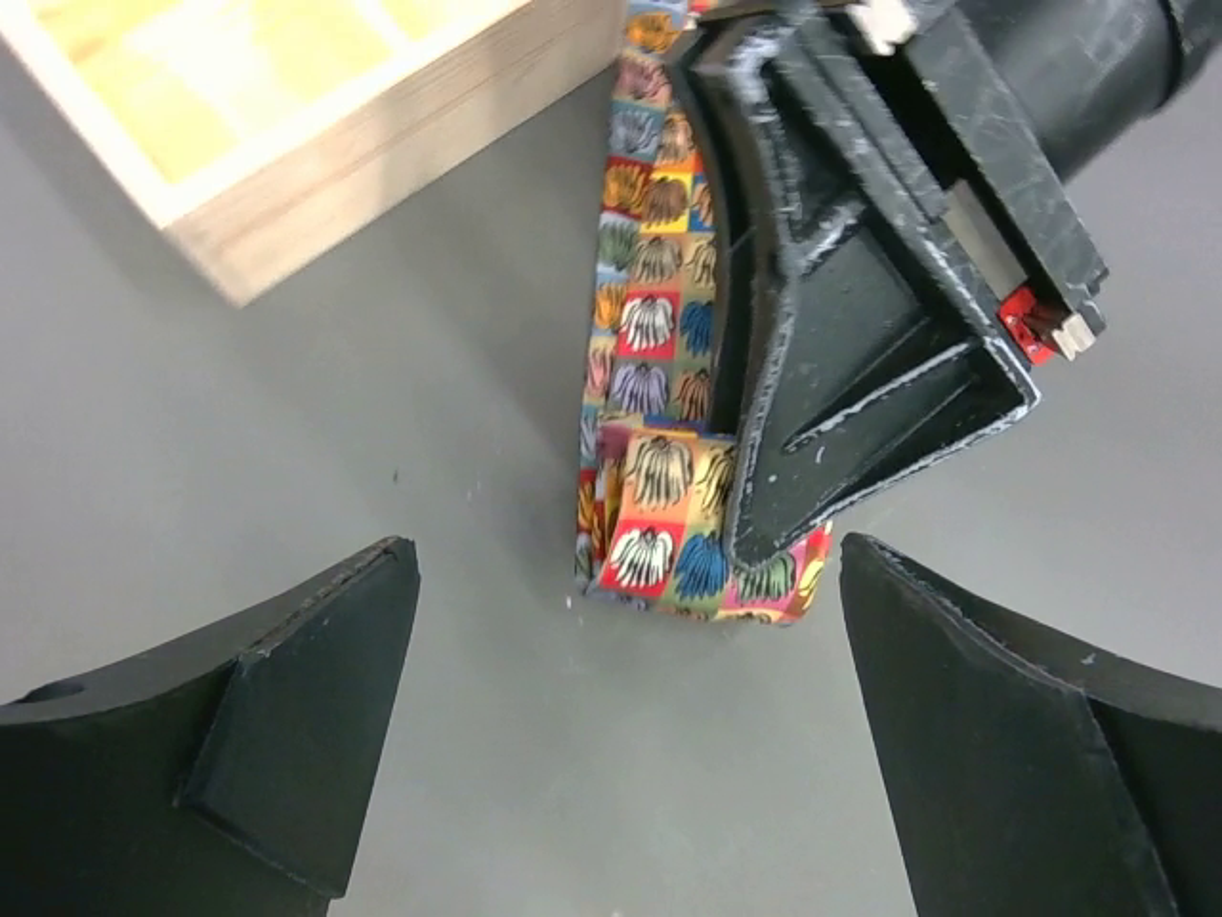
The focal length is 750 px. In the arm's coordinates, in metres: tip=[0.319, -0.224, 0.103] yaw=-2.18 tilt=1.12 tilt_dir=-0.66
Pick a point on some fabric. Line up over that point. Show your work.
Fabric: at (655, 482)
Where the gripper would land: (607, 577)
Gap right in the image ≈ 0.011 m
Gap up in the image ≈ 0.022 m
Image right, in the arm's axes = (cos(yaw), sin(yaw)) = (cos(-2.18), sin(-2.18)) = (-0.572, -0.820)
Image up, in the arm's axes = (-sin(yaw), cos(yaw)) = (0.820, -0.572)
Move = gap right × image right + gap up × image up = 0.011 × (-0.572, -0.820) + 0.022 × (0.820, -0.572) = (0.012, -0.022) m
New position = tip + move = (0.319, -0.224) + (0.012, -0.022) = (0.331, -0.246) m
Distance to move = √(0.012² + (-0.022)²) = 0.025 m
Lined up before moving (within 0.02 m)? 0.025 ≥ 0.02, so no
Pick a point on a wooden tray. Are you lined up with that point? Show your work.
Wooden tray: at (243, 161)
Where the gripper would land: (607, 577)
Gap right in the image ≈ -0.096 m
Gap up in the image ≈ 0.103 m
Image right, in the arm's axes = (cos(yaw), sin(yaw)) = (cos(-2.18), sin(-2.18)) = (-0.572, -0.820)
Image up, in the arm's axes = (-sin(yaw), cos(yaw)) = (0.820, -0.572)
Move = gap right × image right + gap up × image up = -0.096 × (-0.572, -0.820) + 0.103 × (0.820, -0.572) = (0.139, 0.020) m
New position = tip + move = (0.319, -0.224) + (0.139, 0.020) = (0.458, -0.204) m
Distance to move = √(0.139² + 0.020²) = 0.140 m
Lined up (within 0.02 m)? 0.140 ≥ 0.02, so no
